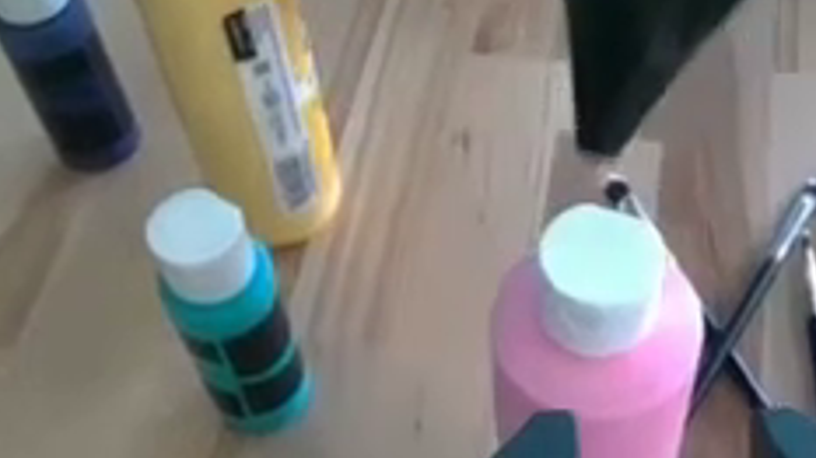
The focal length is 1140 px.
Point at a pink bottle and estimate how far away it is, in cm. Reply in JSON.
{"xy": [597, 319], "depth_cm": 23.9}
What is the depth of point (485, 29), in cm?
51.0
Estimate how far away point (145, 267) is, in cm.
43.2
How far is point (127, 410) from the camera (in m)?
0.397
